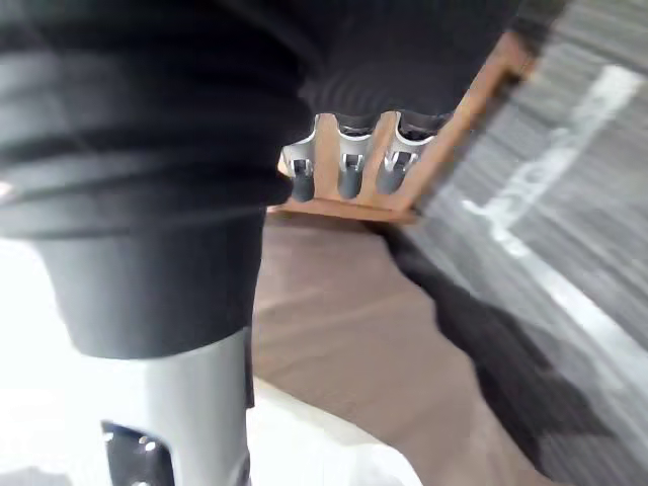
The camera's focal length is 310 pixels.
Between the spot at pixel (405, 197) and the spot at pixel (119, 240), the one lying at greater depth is the spot at pixel (405, 197).
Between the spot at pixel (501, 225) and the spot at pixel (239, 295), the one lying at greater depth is the spot at pixel (501, 225).
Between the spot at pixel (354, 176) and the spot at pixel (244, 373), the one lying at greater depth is the spot at pixel (354, 176).
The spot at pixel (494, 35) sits 6.7 cm from the camera.
